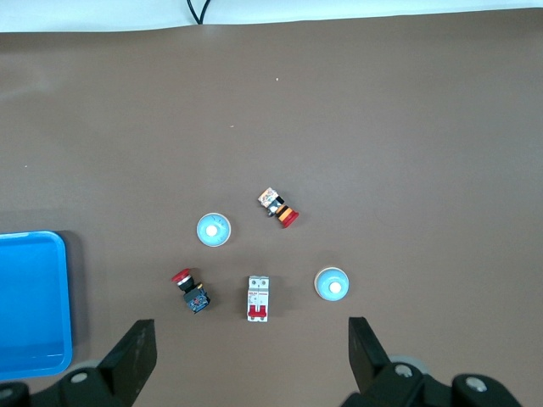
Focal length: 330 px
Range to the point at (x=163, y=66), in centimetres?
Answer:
Approximately 63.7 centimetres
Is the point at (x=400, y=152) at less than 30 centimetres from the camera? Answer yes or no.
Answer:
No
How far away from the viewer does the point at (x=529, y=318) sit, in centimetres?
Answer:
Approximately 63.6 centimetres
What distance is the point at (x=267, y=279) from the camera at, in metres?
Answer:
Approximately 0.596 metres
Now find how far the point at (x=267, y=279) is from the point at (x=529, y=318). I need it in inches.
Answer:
Approximately 20.5 inches
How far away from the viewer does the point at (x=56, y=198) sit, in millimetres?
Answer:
Approximately 627 millimetres
